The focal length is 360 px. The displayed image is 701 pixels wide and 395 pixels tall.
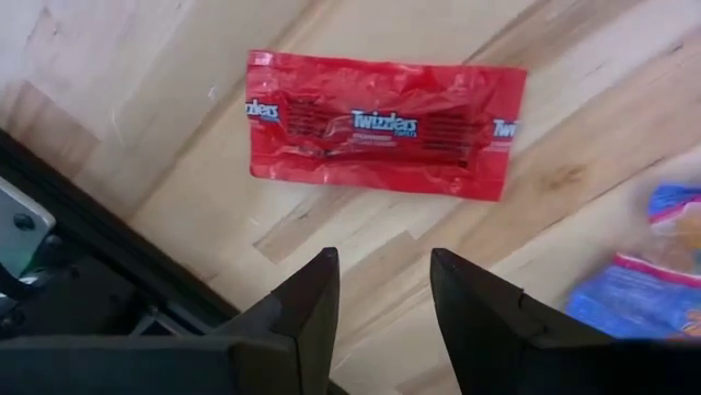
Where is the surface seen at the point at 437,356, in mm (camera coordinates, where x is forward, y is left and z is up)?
(213, -50, -93)

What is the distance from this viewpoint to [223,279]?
0.20m

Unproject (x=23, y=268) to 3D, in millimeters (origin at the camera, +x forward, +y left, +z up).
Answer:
(171, 161, -33)

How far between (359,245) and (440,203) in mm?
46

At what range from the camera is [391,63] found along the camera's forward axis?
0.14 m

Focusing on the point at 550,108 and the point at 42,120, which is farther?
the point at 42,120

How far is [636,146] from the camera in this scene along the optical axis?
0.464ft

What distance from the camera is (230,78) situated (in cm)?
14.8

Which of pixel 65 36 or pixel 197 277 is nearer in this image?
pixel 65 36

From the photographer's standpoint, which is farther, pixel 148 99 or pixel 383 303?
pixel 383 303

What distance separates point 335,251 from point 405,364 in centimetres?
15.0

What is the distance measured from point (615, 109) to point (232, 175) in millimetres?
164

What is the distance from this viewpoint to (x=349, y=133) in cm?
14.5

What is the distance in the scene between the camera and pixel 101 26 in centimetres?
14.3

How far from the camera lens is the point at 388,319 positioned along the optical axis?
20.3 cm

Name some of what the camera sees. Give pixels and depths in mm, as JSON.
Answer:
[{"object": "red candy", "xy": [383, 125], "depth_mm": 142}]

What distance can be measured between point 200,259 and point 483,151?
15.7 cm

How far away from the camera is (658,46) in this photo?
0.12 metres
